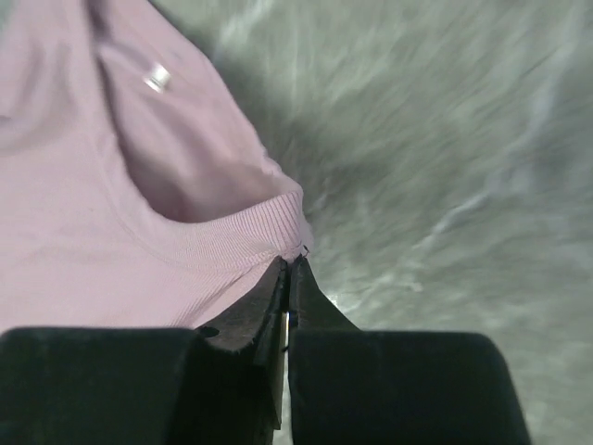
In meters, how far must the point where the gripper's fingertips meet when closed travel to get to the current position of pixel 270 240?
0.034

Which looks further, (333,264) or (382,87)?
(333,264)

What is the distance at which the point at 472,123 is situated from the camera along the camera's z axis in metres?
0.216

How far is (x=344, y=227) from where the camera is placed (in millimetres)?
240

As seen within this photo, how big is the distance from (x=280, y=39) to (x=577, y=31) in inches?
6.67

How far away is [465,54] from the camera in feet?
0.694

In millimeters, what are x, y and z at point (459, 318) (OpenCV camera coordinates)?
(101, 63, 235)

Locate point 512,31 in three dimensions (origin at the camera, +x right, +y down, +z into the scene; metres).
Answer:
(0.119, -0.107, 0.205)

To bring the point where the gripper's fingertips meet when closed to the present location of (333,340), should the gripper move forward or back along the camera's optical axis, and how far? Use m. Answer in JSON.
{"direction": "back", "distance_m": 0.116}

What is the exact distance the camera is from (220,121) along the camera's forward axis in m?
0.237

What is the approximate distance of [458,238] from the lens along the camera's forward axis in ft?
0.748

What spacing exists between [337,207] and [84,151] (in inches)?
7.35

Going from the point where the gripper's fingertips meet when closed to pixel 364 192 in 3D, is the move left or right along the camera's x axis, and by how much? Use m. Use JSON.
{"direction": "right", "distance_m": 0.044}

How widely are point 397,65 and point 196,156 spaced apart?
14.1 centimetres

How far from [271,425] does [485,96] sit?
0.214 m

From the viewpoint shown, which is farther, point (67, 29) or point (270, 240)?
point (67, 29)

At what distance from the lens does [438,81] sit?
0.216 metres

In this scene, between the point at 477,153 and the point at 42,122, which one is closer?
the point at 477,153

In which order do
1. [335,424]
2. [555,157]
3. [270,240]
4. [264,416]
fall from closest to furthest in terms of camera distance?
[335,424] → [264,416] → [270,240] → [555,157]

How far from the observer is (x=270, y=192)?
0.227 metres

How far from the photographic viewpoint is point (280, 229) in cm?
17.6

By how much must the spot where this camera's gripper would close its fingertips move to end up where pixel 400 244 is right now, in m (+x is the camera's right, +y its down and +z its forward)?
(0.068, -0.003, 0.086)

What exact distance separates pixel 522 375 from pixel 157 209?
0.874 feet

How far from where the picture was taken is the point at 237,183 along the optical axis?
24.0cm

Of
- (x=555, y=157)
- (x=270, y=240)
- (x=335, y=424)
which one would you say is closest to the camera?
(x=335, y=424)

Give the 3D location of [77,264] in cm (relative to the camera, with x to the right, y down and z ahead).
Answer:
(-17.6, 3.4, 28.1)

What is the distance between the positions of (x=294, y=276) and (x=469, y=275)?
0.155 m
